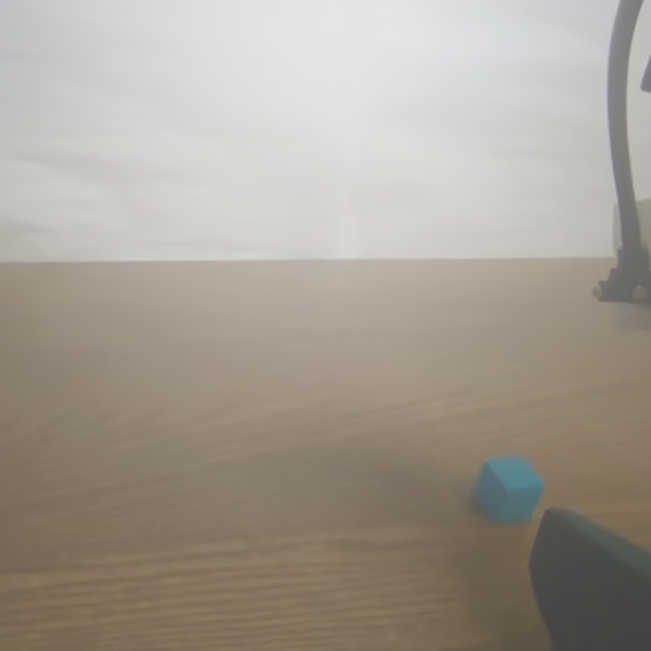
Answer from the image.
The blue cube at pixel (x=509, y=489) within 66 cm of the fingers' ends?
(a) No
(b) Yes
(b)
